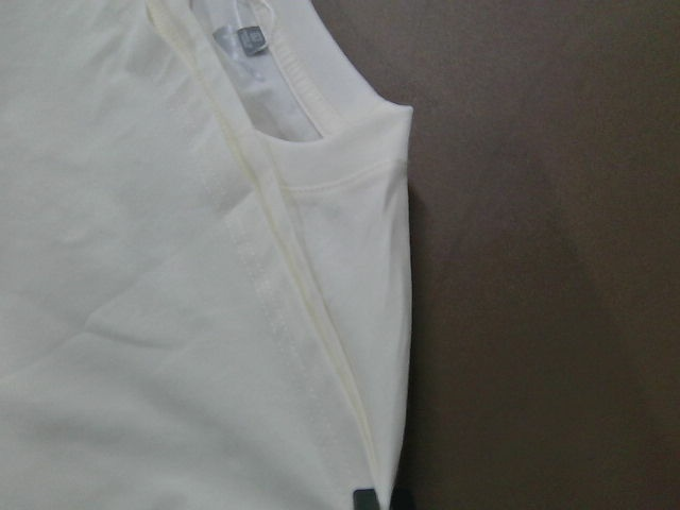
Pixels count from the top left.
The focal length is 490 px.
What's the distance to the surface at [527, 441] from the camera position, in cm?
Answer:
20.0
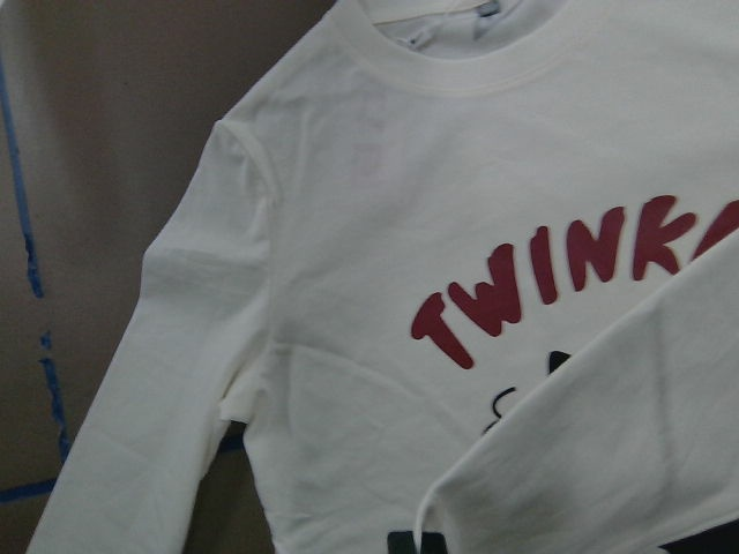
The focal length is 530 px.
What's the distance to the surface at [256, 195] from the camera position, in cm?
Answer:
37.6
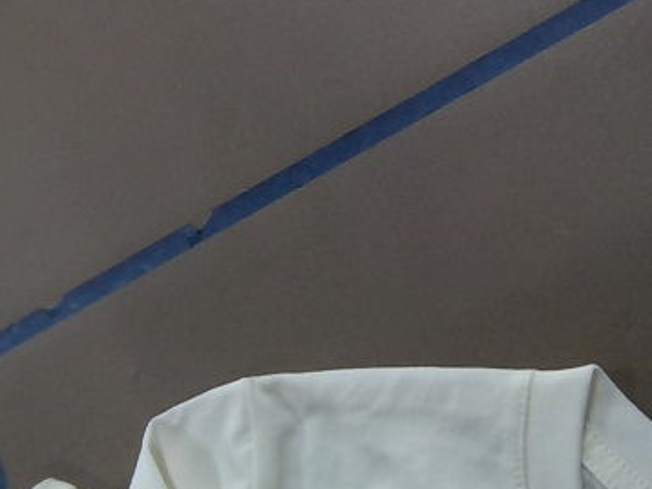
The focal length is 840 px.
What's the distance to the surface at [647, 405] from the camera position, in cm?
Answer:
27.8
